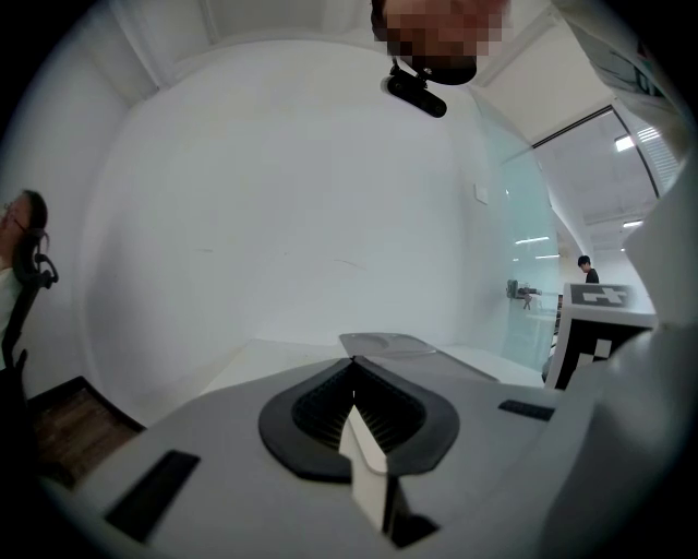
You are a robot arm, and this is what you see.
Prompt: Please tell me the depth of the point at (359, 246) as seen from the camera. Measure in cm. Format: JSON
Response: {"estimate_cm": 50.8}

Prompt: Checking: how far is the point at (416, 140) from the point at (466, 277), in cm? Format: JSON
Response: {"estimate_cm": 61.9}

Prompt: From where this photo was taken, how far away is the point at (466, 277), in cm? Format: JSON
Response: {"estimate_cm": 59.2}

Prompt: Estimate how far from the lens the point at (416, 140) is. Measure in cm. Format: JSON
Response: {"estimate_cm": 55.4}

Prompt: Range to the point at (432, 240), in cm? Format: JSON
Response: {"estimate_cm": 55.9}

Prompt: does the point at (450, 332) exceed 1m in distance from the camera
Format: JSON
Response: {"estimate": false}

